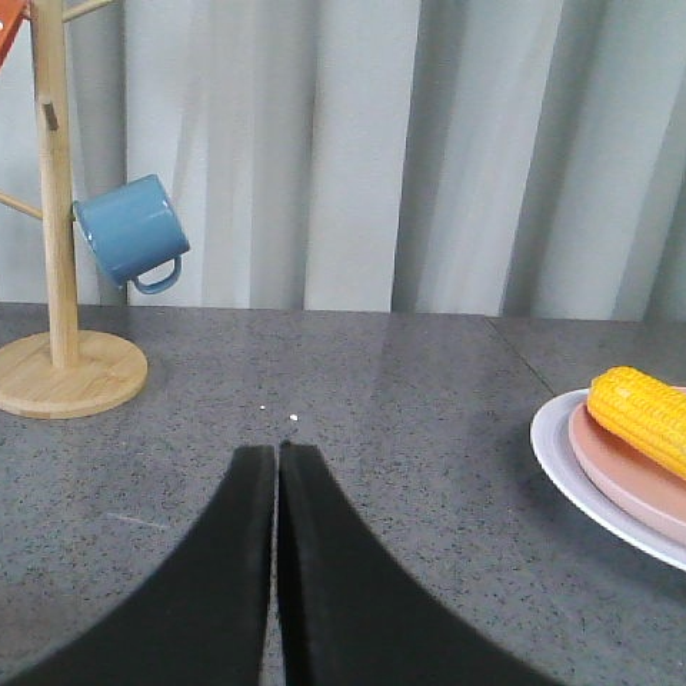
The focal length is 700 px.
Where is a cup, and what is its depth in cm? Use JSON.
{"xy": [130, 227], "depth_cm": 51.6}
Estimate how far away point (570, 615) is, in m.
0.39
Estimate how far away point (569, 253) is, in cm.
77.0
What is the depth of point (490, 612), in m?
0.39
